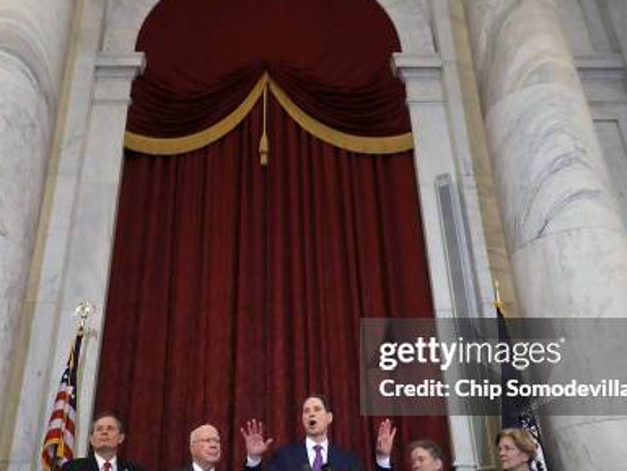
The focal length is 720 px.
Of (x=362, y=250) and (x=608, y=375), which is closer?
(x=608, y=375)

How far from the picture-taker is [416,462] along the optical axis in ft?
11.5

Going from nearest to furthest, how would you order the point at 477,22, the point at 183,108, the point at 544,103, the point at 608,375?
the point at 608,375, the point at 544,103, the point at 477,22, the point at 183,108

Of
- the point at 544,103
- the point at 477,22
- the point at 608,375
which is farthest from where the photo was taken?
the point at 477,22

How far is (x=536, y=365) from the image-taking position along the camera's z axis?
3.75m

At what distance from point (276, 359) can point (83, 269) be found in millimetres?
1557

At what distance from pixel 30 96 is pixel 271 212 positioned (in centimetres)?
225

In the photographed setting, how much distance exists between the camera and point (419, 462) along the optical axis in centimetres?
350

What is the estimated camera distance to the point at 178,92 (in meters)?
6.26

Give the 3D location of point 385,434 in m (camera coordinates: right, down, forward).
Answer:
(0.37, 1.02, 3.70)

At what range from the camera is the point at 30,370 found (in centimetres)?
470

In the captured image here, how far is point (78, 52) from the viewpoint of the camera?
6147mm

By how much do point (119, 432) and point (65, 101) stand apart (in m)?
3.24

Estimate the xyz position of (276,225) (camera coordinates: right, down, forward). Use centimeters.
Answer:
(-31, -8, 588)

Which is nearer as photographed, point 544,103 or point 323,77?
point 544,103

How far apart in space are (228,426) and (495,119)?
2742 millimetres

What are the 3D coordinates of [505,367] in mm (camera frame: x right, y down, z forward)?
(1165, 804, 4429)

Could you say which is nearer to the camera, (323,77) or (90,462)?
(90,462)

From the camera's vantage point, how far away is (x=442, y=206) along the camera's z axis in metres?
5.68

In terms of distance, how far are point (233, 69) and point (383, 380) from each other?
3072mm

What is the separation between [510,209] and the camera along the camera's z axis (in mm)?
4239

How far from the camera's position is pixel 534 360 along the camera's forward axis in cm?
378

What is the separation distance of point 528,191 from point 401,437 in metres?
2.05
